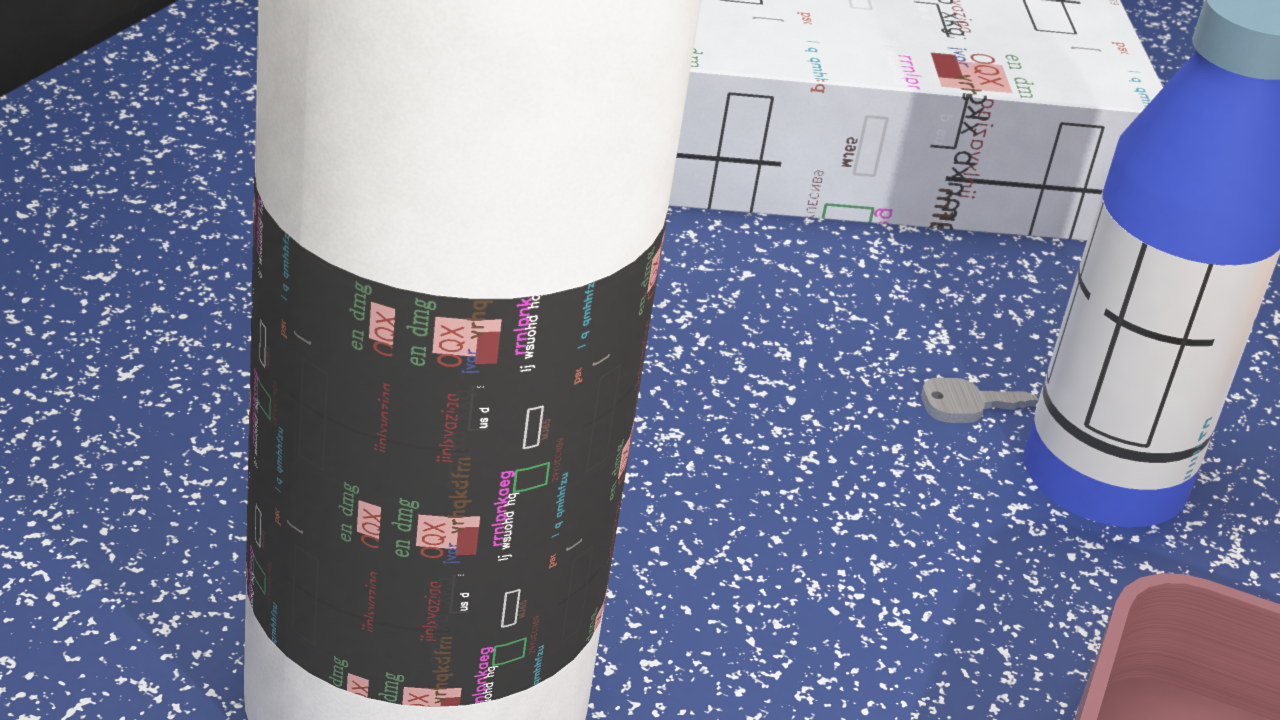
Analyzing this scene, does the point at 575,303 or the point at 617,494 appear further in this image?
the point at 617,494

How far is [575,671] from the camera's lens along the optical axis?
503mm

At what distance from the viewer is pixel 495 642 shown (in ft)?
1.551

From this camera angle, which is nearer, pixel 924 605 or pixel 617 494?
pixel 617 494

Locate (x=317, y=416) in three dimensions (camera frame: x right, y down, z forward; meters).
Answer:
(-0.068, 0.012, 0.440)

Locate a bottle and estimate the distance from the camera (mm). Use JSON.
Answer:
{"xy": [1168, 281], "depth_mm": 578}

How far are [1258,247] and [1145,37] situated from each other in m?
0.347

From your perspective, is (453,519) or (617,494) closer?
(453,519)

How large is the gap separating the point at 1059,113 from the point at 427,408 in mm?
364

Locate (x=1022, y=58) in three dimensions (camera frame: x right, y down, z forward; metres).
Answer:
(0.136, -0.107, 0.746)

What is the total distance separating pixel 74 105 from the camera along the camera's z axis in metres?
0.744

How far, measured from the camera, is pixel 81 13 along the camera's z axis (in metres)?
0.790

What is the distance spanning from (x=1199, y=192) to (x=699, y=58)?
0.209 meters

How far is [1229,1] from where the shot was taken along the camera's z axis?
55.6 cm

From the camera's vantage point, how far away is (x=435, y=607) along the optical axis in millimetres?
462

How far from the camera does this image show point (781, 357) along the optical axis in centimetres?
67.6

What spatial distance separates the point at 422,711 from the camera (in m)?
0.481

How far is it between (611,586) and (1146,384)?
163 mm
